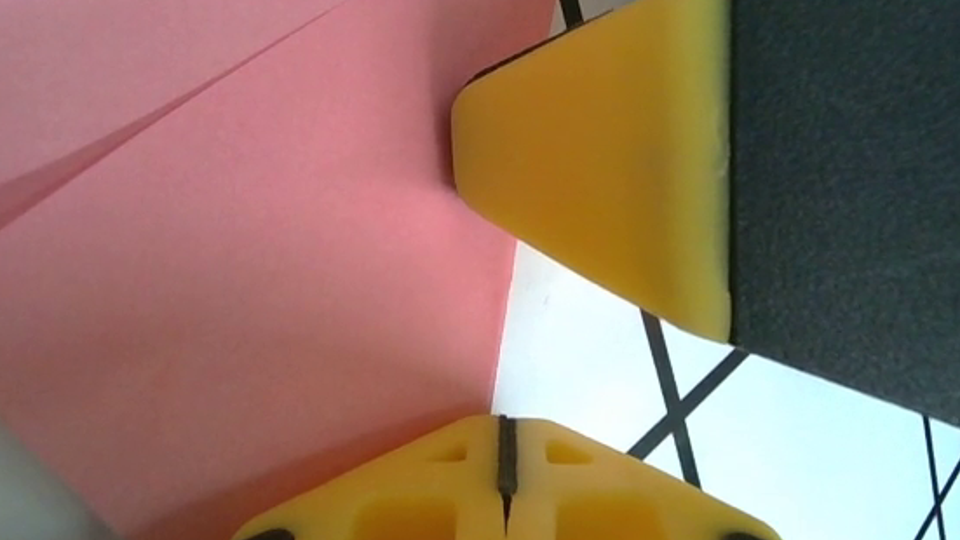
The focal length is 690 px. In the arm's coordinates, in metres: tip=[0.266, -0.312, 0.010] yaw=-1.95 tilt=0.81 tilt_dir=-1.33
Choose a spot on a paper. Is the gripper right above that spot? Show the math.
Paper: at (239, 131)
Where the gripper would land: (490, 447)
Error right in the image ≈ -0.034 m
Error up in the image ≈ 0.043 m
Image right, in the arm's axes = (cos(yaw), sin(yaw)) = (cos(-1.95), sin(-1.95)) = (-0.370, -0.929)
Image up, in the arm's axes = (-sin(yaw), cos(yaw)) = (0.929, -0.370)
Move = error right × image right + error up × image up = -0.034 × (-0.370, -0.929) + 0.043 × (0.929, -0.370) = (0.053, 0.016) m
Goal = tip + move = (0.266, -0.312) + (0.053, 0.016) = (0.319, -0.296) m
Length of the move = √(0.053² + 0.016²) = 0.055 m
Lined up (within 0.02 m)? 0.055 ≥ 0.02, so no
